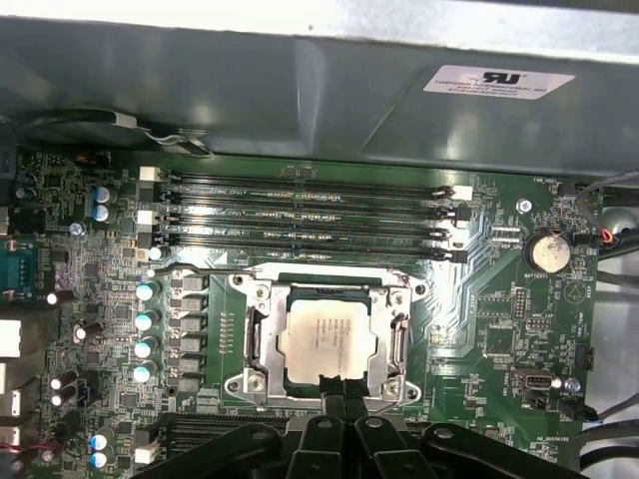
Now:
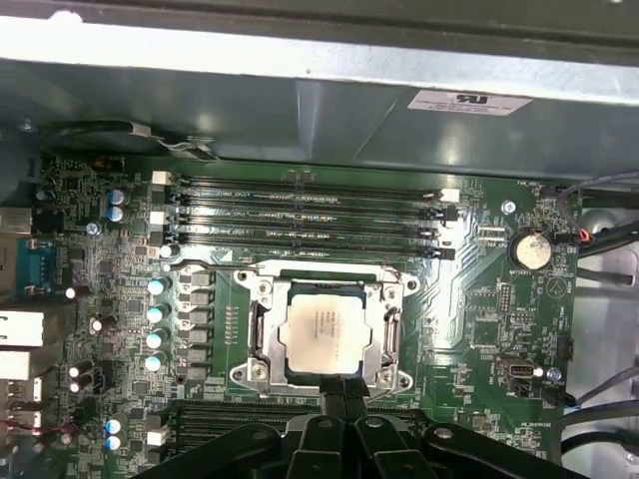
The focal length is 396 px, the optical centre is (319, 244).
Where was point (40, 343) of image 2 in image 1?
[17, 354]
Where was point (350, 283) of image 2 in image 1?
[354, 288]
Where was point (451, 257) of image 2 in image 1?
[463, 260]
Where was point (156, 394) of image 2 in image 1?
[145, 407]
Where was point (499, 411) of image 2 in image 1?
[513, 425]
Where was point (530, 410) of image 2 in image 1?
[547, 424]
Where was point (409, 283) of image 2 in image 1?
[418, 288]
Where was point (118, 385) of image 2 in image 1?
[104, 397]
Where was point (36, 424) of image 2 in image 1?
[15, 441]
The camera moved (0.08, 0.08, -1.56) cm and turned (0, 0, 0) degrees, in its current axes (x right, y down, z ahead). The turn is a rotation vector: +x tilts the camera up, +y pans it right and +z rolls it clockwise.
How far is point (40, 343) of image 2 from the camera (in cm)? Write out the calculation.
In image 1: (17, 354)
Lens distortion: small
Corrected for the turn = (17, 354) rotated by (0, 0, 0) degrees = (17, 354)
Shift in x = 17 - 40 = -23 px
Pixels from centre = 17 - 319 = -302 px
Depth = (focal length * move right - pixels from centre * move ahead) / shift = (396 * 0.08 - (-302) * (-1.56)) / (-23) = (31.68 - 471.12) / (-23) = -439.44 / (-23) = 19.1 cm
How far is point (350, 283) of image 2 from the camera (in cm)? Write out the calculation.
In image 1: (354, 288)
Lens distortion: small
Corrected for the turn = (354, 288) rotated by (0, 0, 0) degrees = (354, 288)
Shift in y = 288 - 283 = 5 px, too small to triangulate
Depth by eye: about 21.7 cm
